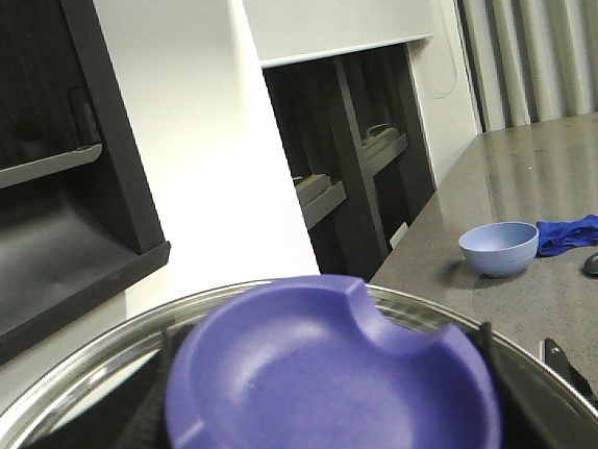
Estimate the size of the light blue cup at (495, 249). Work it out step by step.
True size: about 13.2 cm
Edges: (462, 249), (537, 249)
Apparent size = 537 - 462 = 75 px
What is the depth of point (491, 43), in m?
2.381
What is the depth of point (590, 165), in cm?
154.4
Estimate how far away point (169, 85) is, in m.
0.624
